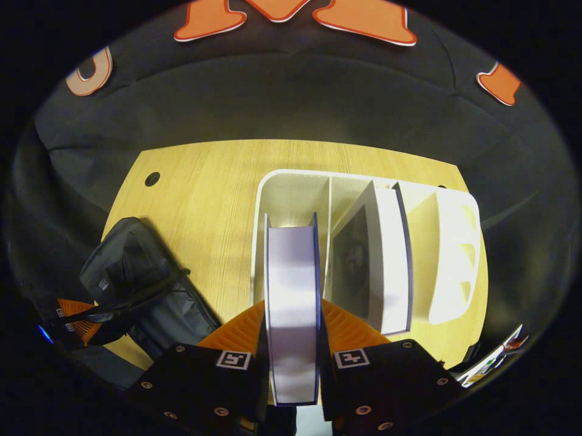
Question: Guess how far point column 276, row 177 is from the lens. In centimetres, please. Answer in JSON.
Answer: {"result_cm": 25.7}

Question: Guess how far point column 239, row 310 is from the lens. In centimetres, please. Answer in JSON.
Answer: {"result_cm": 33.5}

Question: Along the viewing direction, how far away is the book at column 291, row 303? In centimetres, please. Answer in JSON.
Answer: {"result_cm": 11.3}

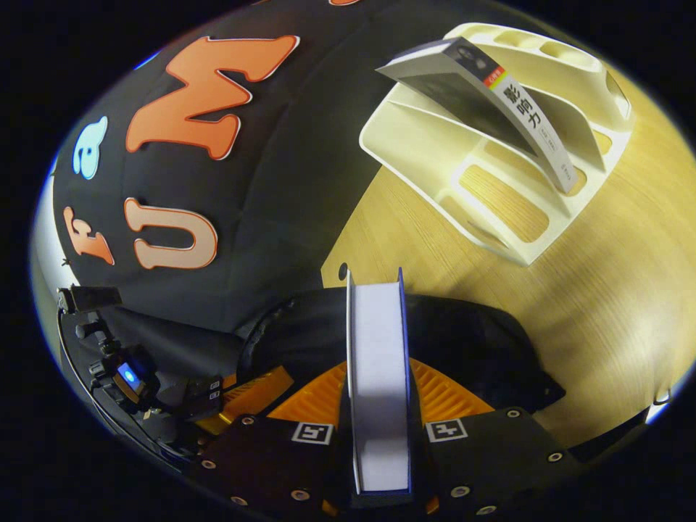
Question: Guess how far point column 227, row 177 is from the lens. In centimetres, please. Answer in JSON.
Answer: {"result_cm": 48.1}

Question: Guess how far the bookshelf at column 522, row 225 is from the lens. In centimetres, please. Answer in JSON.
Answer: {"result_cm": 23.6}

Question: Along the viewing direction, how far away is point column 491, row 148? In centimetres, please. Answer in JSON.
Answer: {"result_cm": 28.4}

